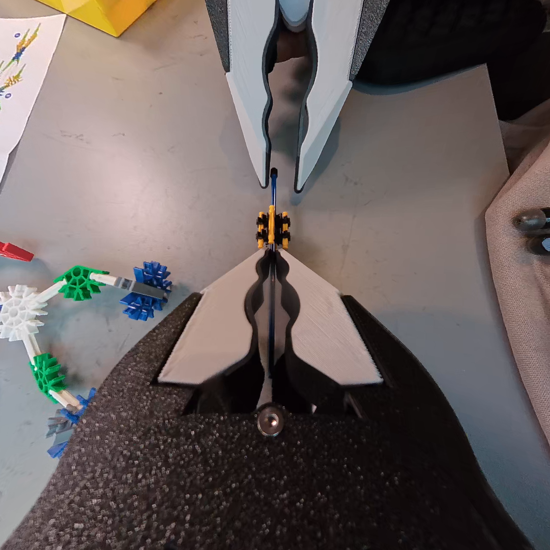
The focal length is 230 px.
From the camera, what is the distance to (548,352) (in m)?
0.123

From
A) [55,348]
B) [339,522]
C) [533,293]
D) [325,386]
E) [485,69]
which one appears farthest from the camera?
[485,69]

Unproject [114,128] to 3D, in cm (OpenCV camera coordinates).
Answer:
(-14.7, -13.4, 21.1)

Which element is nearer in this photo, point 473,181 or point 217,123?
point 473,181

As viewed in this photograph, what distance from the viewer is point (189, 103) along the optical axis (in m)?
0.211

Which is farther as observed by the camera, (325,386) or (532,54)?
(532,54)

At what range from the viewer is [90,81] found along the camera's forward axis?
22.9cm

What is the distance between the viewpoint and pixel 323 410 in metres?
0.060

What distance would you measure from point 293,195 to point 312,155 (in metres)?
0.034

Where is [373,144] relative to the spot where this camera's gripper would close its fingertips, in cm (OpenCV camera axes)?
(7.8, -8.9, 3.0)

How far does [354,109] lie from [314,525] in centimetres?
24.5

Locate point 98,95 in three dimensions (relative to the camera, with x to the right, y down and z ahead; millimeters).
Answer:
(-171, -173, 223)

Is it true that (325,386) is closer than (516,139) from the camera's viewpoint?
Yes

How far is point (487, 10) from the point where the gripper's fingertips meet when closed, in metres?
0.255

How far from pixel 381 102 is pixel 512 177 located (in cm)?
11.2

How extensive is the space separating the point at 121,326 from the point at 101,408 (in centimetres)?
12.4

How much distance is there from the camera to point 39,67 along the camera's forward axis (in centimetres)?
24.0

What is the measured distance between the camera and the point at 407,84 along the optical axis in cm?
19.4

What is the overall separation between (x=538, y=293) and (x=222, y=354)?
6.82 inches

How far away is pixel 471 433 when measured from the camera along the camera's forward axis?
129mm

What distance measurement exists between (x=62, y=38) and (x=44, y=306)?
294 millimetres

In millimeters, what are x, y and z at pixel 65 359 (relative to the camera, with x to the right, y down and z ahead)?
(-146, 59, 161)

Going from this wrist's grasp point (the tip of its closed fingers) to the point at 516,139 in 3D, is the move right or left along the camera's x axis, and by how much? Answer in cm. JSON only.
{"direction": "right", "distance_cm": 20.1}

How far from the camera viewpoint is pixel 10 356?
164 mm

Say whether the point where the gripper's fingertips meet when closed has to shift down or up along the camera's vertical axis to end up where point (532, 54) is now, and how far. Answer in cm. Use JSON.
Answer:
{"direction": "up", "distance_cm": 17.5}

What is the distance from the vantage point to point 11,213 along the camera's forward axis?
19.6 cm

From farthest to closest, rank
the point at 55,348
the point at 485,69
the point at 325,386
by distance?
the point at 485,69 → the point at 55,348 → the point at 325,386
